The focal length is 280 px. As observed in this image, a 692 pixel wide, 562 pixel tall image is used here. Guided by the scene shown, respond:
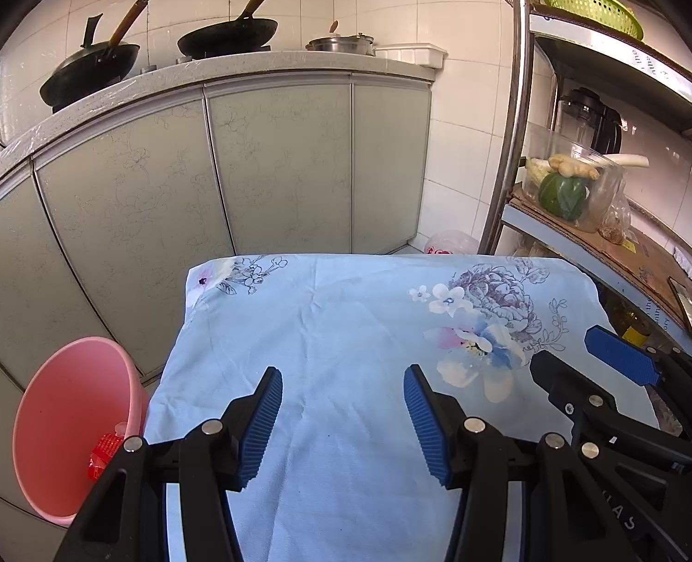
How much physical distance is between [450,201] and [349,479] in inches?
40.94

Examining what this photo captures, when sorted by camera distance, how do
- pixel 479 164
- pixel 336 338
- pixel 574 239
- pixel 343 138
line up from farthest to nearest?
1. pixel 479 164
2. pixel 343 138
3. pixel 574 239
4. pixel 336 338

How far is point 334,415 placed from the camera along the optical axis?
0.197 m

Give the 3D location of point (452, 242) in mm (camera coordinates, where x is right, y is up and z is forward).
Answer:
(364, 134, 921)

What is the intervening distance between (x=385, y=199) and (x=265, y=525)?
0.972 m

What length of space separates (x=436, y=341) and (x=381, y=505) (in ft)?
0.509

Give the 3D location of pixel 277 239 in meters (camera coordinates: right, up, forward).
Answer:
(-0.186, 0.116, 0.757)

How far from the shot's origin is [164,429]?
0.553ft

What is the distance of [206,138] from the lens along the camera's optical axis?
49.6 cm

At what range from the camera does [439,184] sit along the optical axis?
3.321ft

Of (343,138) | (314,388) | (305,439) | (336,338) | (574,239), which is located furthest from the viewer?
(343,138)

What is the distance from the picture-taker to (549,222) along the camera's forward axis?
404mm

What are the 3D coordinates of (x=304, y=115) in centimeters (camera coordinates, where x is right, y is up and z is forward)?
(-10.2, 41.1, 61.5)

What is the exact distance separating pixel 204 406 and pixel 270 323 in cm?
10.3

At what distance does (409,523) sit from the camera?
130 millimetres

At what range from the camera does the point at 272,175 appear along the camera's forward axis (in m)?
0.651

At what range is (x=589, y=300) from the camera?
27.7 centimetres

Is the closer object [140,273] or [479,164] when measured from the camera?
[140,273]

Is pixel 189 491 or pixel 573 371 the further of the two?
pixel 573 371

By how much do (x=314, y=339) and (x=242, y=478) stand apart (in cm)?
19.1

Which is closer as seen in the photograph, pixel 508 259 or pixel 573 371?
pixel 573 371

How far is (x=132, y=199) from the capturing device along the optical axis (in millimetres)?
444

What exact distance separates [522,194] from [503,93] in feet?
1.553
